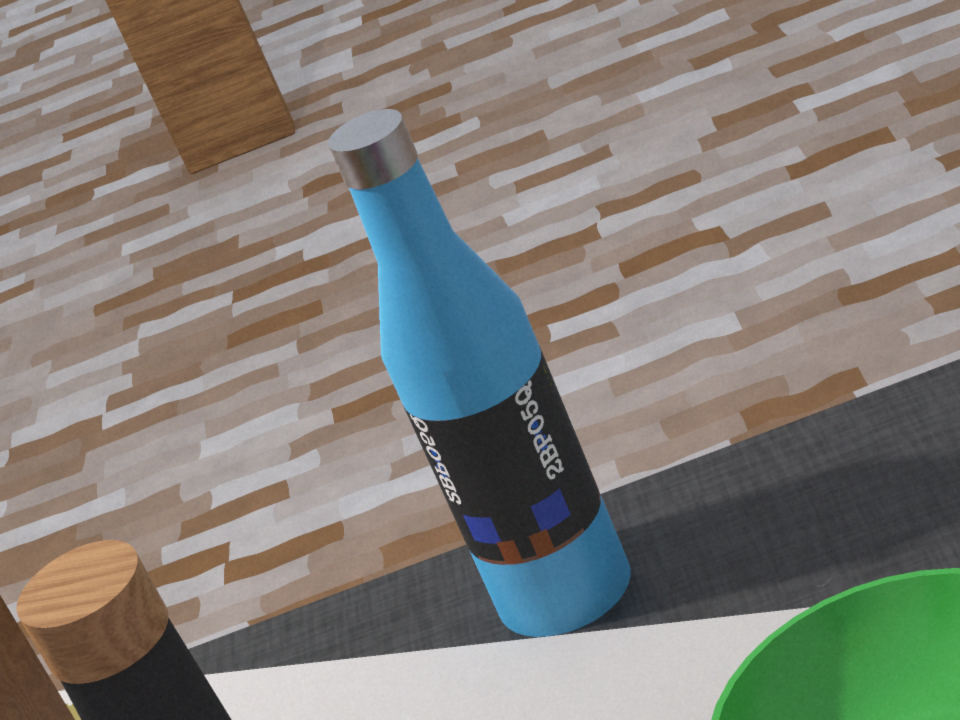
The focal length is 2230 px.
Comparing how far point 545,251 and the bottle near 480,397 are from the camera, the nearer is the bottle near 480,397.
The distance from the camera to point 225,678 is 1.0m.
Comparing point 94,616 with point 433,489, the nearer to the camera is point 94,616.
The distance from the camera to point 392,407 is 2.7m.
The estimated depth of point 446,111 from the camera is 3.4m.
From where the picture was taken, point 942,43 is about 3.0m away.
